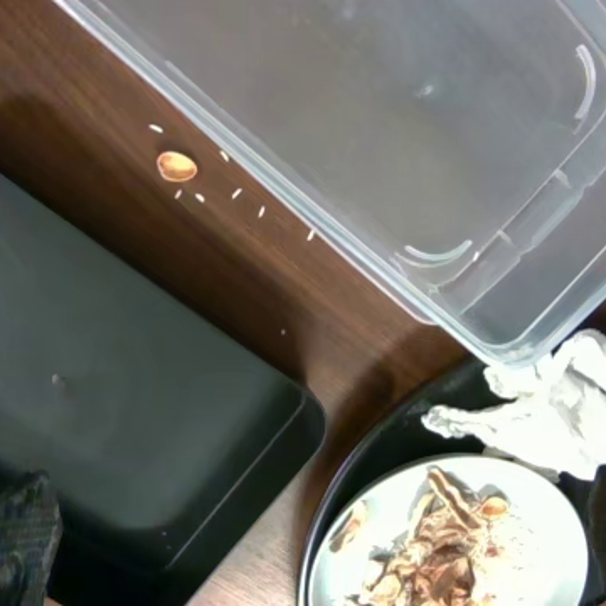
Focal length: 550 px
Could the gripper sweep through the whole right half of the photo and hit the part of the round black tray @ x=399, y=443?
yes
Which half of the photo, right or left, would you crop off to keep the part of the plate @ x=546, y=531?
left
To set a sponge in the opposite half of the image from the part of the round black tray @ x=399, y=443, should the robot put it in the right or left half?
left
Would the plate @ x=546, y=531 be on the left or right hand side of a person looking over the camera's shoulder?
right
